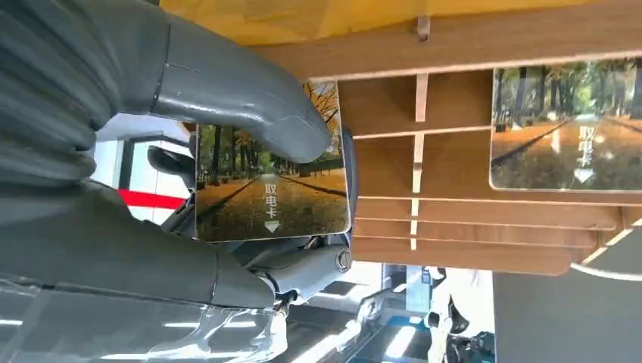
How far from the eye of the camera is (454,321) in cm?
176.8

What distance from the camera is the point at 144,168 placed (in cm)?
317.0

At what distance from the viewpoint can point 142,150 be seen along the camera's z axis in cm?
319.7

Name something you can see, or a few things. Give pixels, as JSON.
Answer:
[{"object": "box", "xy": [454, 219]}, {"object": "card", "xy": [273, 201]}]

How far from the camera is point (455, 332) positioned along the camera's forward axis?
1774mm

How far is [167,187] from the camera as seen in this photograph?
3.159 m
